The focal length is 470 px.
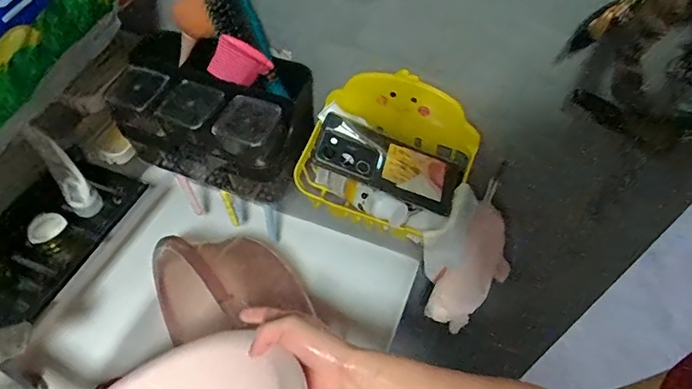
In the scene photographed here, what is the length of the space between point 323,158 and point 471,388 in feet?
0.875

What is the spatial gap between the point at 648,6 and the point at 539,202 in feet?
0.948

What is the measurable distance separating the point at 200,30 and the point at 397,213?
0.302 meters

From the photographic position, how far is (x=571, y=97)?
1.491ft

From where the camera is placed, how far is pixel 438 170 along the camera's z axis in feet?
1.791

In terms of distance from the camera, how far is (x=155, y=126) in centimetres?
54.3

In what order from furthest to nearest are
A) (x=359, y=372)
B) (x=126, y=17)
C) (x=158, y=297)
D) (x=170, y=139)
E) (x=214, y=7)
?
(x=158, y=297) > (x=126, y=17) > (x=170, y=139) > (x=214, y=7) > (x=359, y=372)

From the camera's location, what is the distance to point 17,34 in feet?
1.201

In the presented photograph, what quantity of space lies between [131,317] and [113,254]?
11.0 centimetres

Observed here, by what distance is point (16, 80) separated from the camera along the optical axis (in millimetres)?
376

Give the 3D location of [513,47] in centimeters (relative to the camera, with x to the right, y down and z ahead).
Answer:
(17.0, -15.0, 48.0)

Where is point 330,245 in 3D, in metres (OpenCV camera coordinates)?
(-0.025, 0.083, 0.769)

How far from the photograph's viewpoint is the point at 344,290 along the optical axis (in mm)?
757

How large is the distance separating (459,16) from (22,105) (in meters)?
0.401

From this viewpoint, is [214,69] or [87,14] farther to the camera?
[214,69]

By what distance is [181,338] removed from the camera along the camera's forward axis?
2.569ft

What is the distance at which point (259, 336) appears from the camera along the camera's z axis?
433 millimetres

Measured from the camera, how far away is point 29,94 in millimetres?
389

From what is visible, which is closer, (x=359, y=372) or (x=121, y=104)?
(x=359, y=372)

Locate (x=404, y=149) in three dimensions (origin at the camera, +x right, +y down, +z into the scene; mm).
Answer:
(67, -51, 542)

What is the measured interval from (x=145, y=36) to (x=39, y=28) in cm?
23.7

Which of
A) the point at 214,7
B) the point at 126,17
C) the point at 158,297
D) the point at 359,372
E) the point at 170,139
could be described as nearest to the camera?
the point at 359,372

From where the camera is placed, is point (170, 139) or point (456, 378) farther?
point (170, 139)
